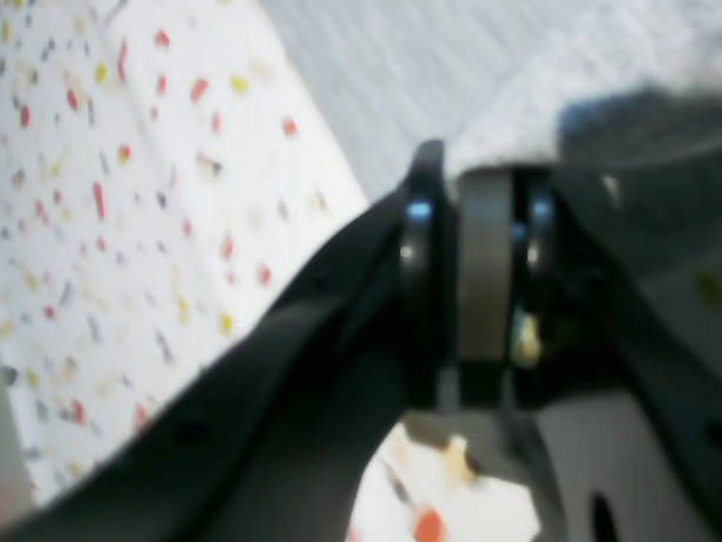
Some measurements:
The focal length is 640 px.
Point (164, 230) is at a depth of 0.290 m.
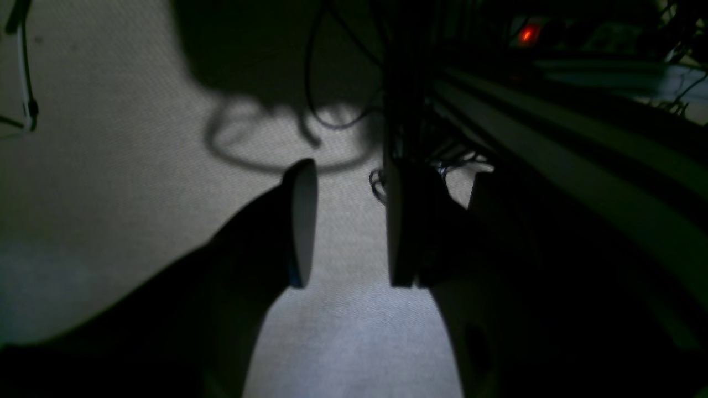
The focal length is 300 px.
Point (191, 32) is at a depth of 0.567 m.
